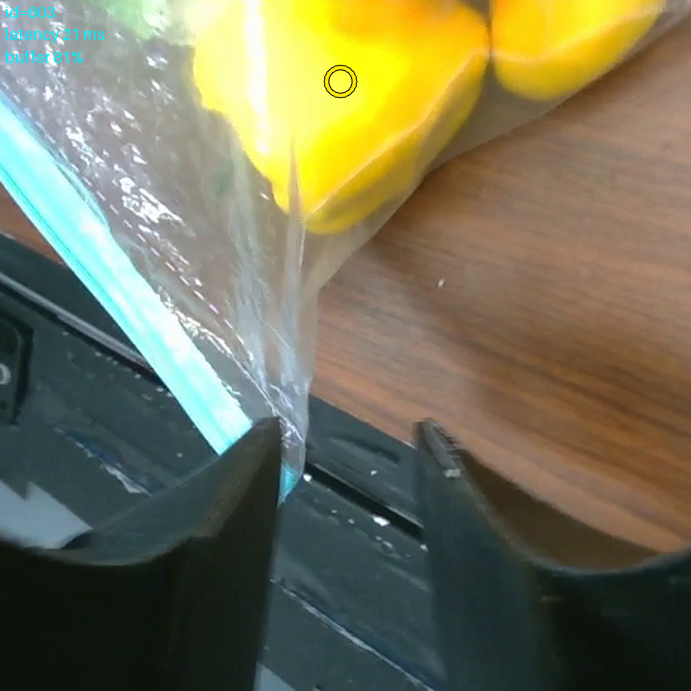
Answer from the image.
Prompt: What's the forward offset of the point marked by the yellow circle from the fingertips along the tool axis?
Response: 0.083 metres

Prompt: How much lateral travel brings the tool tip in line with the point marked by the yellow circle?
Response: 0.002 metres left

